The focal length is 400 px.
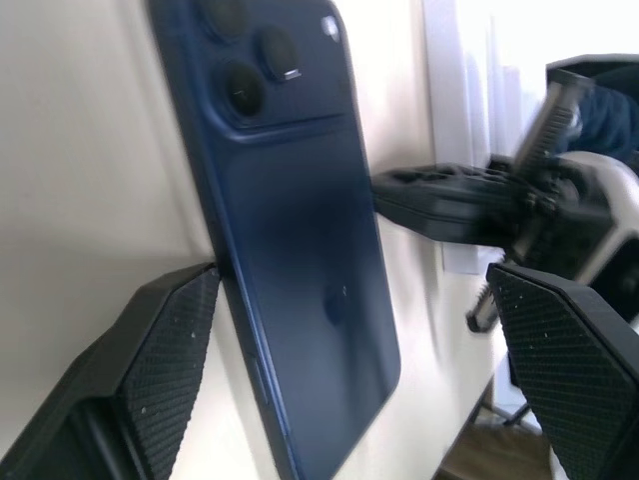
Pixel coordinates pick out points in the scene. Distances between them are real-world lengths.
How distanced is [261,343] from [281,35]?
0.078 meters

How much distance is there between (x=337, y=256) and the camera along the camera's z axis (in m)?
0.122

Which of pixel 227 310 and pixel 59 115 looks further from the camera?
pixel 227 310

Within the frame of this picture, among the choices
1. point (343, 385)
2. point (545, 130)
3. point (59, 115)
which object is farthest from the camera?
point (545, 130)

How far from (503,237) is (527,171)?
31 millimetres

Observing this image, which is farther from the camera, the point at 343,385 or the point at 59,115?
the point at 343,385

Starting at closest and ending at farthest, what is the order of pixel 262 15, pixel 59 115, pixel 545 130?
pixel 59 115 → pixel 262 15 → pixel 545 130

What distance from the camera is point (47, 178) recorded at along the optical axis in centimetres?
7.2

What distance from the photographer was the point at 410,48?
0.189m

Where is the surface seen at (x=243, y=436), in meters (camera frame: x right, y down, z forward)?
(-0.021, 0.052, 0.105)

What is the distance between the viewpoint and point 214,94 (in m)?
0.088

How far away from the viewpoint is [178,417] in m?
0.073

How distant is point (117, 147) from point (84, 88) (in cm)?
1.2

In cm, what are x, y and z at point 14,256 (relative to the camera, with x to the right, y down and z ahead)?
(-5.4, 0.2, 6.8)

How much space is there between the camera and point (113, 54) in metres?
0.079

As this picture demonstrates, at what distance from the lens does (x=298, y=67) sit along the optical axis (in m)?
0.104

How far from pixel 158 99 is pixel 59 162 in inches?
0.98

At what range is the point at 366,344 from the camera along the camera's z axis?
0.446 feet

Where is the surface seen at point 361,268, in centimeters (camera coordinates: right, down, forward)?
(1.4, 0.8, 13.3)

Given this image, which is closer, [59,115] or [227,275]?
[59,115]

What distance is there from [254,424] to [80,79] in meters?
0.092

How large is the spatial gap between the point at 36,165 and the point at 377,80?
0.131 meters

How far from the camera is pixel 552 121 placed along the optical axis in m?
0.155
